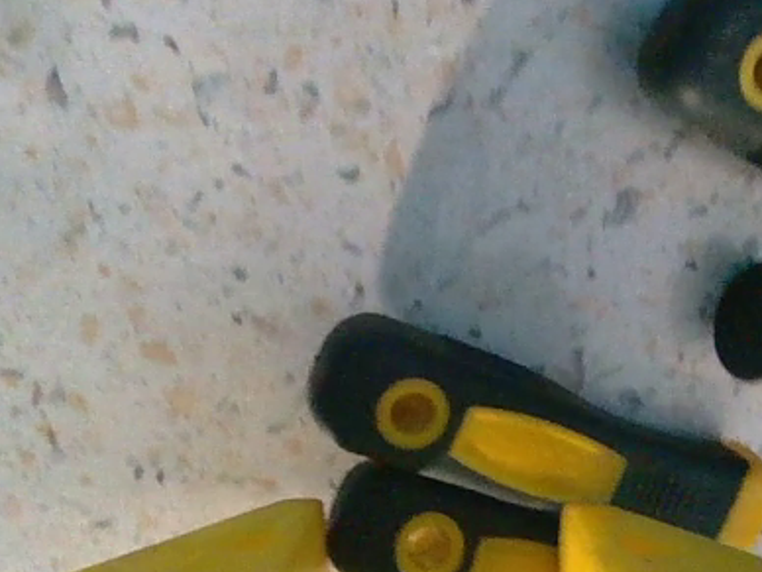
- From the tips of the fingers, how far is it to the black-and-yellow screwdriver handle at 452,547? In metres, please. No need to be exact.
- 0.01 meters
